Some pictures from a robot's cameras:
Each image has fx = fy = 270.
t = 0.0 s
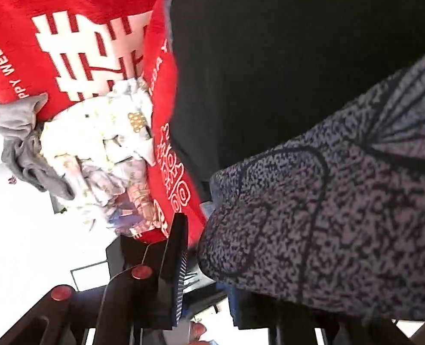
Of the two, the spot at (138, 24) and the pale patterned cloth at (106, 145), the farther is the pale patterned cloth at (106, 145).
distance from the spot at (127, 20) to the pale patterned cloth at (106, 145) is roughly 34 centimeters
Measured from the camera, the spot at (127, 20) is 44 centimeters away.
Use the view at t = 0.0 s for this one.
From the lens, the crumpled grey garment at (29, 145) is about 71 centimeters away.
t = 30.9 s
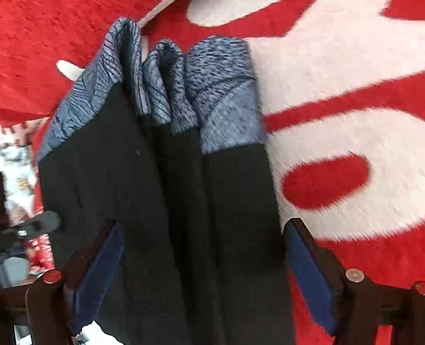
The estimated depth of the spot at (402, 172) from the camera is 9 centimeters.
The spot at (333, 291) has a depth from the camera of 7 centimeters.
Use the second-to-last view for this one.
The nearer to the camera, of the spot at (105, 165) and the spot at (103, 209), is the spot at (105, 165).
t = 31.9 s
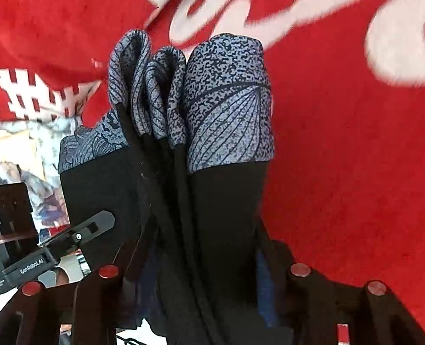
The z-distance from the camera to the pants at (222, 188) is 11 centimeters.
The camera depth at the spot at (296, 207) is 18 centimeters.
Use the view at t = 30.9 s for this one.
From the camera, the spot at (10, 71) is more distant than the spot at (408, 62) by 17 centimeters.
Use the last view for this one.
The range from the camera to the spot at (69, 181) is 21 centimeters.
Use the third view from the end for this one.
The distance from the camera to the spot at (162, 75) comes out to 45 centimeters.
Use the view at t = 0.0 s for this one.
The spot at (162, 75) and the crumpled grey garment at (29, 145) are 57 centimeters apart.
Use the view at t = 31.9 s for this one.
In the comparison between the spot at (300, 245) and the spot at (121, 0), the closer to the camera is the spot at (300, 245).
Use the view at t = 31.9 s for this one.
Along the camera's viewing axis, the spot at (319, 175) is 16 centimeters out.
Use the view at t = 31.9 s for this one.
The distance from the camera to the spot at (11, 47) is 31 centimeters.
